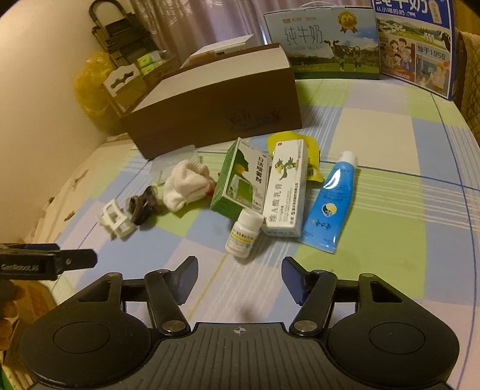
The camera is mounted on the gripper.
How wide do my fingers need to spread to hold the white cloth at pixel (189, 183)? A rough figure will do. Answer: 78 mm
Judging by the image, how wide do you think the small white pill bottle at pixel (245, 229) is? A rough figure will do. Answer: 26 mm
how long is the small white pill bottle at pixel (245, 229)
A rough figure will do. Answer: 51 mm
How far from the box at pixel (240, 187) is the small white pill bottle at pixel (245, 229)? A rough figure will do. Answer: 53 mm
